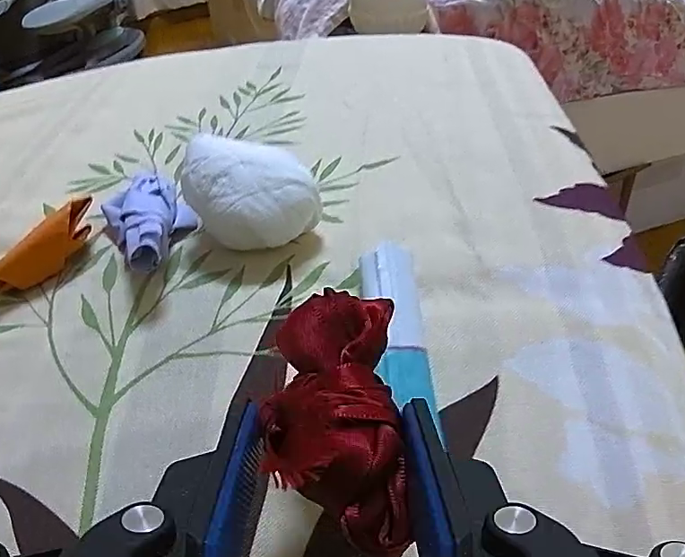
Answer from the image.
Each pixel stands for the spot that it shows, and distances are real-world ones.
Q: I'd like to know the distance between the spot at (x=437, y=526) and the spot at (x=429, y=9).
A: 65.4 cm
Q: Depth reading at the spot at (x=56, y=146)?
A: 32.0 cm
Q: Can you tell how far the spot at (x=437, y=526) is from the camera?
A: 7.5 cm
